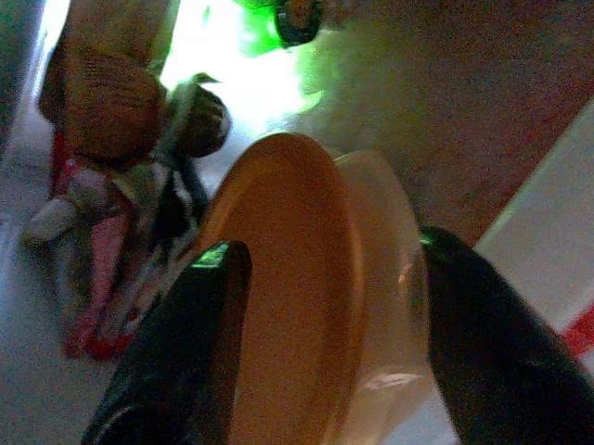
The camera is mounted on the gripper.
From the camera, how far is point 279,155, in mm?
Roughly 143 millimetres from the viewpoint.

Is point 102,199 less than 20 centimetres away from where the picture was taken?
Nope.

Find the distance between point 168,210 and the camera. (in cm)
It's about 30.1 centimetres away.

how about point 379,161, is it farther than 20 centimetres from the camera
Nope.

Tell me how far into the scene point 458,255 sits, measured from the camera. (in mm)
84 millimetres, roughly.

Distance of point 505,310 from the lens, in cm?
Roughly 6.7 centimetres from the viewpoint.

